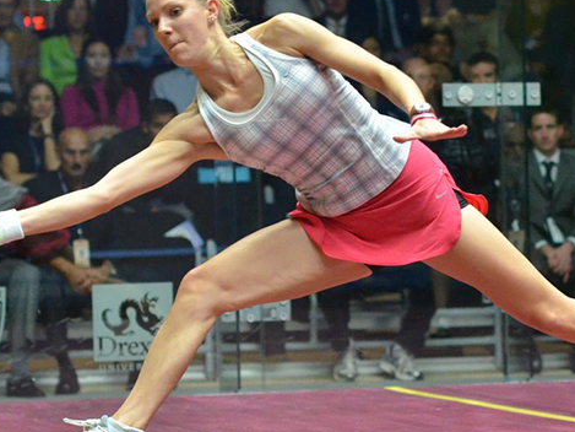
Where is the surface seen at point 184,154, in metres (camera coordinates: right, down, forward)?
(-0.30, -0.18, 4.14)

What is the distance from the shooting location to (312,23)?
412cm

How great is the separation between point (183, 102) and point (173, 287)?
94 centimetres

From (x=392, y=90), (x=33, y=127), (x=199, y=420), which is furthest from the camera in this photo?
(x=33, y=127)

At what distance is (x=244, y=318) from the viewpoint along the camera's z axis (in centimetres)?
715

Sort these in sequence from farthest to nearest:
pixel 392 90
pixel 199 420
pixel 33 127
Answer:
pixel 33 127
pixel 199 420
pixel 392 90

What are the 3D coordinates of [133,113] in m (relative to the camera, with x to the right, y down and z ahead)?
(-0.78, -0.51, 7.07)

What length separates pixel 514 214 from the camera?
24.2 feet

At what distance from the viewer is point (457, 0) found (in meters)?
7.25

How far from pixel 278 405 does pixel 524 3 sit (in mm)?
2498

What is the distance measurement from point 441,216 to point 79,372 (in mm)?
3243

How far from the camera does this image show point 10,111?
7.00m

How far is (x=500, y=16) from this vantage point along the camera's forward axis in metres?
7.30

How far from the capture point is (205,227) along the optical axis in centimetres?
713

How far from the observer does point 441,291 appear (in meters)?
7.39

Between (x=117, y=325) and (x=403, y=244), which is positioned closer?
(x=403, y=244)

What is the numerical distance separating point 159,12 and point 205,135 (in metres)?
0.38

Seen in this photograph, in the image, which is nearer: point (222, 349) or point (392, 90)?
point (392, 90)

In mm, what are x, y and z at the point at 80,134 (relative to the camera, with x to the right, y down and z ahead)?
(-1038, -408, 7047)

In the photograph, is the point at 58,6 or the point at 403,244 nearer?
the point at 403,244

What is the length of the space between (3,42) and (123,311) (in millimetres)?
1465

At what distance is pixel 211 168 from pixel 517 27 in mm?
1753

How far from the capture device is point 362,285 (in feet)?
24.0
